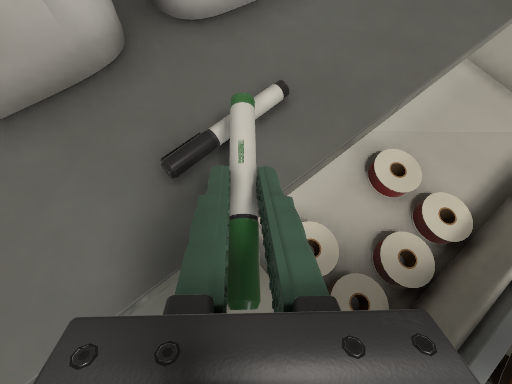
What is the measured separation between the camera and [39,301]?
0.611 feet

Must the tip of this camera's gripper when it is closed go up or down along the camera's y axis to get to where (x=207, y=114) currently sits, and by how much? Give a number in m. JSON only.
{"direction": "up", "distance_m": 0.064}

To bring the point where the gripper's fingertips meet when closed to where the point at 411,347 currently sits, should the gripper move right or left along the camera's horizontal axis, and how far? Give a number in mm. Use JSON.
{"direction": "right", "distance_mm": 40}

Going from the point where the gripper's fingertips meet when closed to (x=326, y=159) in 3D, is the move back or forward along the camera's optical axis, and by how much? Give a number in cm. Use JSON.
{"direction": "forward", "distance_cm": 8.1}

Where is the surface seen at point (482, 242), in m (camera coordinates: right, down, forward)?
(0.302, 0.067, 0.363)

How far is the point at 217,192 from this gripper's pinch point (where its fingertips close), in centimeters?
4.0

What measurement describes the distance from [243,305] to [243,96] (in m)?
0.130

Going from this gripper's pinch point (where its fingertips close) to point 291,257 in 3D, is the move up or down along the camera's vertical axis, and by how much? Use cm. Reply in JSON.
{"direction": "down", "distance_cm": 3.1}

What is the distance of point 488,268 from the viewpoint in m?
0.301

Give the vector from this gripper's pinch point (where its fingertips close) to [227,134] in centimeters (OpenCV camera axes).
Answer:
(-1.6, -4.1, 6.4)

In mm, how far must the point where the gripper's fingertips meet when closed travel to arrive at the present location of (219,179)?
26

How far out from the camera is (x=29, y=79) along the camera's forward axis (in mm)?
223

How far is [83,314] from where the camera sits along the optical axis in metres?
0.185

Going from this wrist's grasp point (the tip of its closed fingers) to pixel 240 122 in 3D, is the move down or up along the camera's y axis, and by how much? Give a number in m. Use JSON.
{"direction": "up", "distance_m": 0.036}

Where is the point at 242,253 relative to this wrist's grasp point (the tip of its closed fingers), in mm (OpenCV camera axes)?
(1, 41, -24)

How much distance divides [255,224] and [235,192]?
0.022 m

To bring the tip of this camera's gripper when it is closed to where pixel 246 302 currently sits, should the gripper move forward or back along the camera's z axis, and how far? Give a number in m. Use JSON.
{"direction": "back", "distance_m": 0.033}

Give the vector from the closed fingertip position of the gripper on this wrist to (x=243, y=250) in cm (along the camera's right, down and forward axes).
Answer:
(0.1, 3.9, -2.4)

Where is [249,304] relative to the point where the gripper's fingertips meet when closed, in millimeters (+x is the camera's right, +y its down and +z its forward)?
(5, 64, -32)
